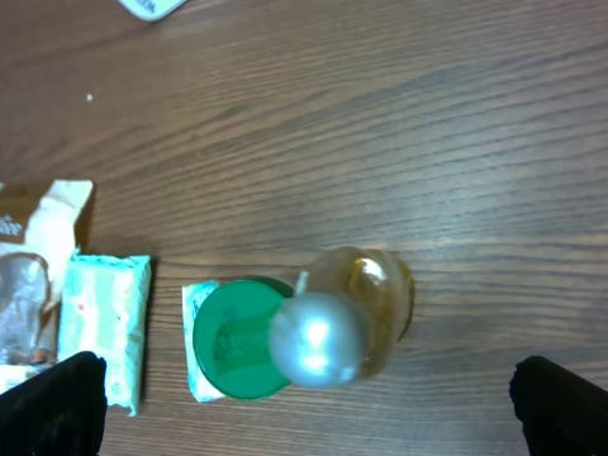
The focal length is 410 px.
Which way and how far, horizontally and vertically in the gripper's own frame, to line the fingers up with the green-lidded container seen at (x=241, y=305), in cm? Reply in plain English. In the tool frame, pointing the fingers straight at the green-lidded container seen at (x=241, y=305) calls for a shift of 4.4 cm left and 6.2 cm down.
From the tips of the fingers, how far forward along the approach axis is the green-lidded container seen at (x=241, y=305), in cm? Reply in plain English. For the fingertips to be even with the green-lidded container, the arm must advance 11.4 cm.
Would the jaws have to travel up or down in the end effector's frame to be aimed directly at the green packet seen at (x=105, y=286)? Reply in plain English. In the gripper's own frame, pointing straight at the green packet seen at (x=105, y=286) requires the gripper to move down.
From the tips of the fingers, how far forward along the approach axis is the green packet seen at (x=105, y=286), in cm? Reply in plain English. For the fingertips to be even with the green packet seen at (x=105, y=286), the arm must advance 19.7 cm.
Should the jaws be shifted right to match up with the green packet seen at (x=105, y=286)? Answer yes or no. No.
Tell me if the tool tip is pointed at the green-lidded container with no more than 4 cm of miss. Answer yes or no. No.
